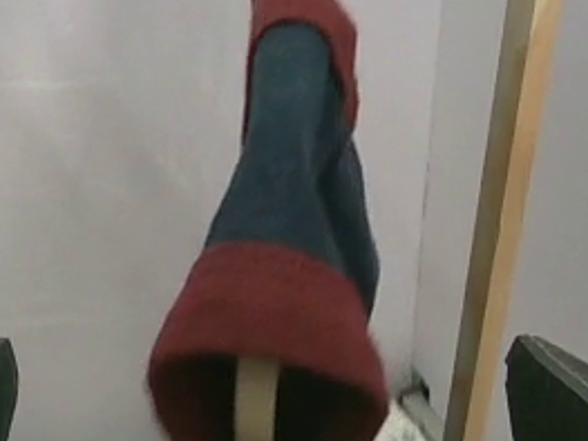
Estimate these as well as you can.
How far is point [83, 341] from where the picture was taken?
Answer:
Approximately 690 millimeters
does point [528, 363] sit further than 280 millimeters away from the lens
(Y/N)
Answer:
N
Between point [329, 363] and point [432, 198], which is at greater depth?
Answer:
Point [432, 198]
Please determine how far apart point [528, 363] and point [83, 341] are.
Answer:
Approximately 593 millimeters
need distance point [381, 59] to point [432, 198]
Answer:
Approximately 130 millimeters
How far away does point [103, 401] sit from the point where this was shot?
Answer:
Approximately 720 millimeters
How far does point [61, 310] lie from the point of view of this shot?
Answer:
Approximately 670 millimeters
